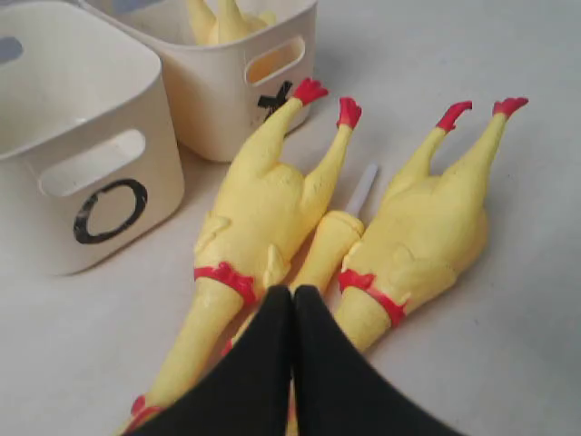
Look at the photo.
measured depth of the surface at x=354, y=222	37 centimeters.
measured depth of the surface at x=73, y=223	34 centimeters.
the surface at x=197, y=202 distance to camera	44 centimeters.
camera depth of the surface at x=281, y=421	6 centimeters.
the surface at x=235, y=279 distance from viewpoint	32 centimeters.
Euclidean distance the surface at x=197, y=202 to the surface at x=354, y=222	16 centimeters.
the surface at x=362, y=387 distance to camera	7 centimeters.
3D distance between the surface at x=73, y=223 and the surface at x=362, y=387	32 centimeters.
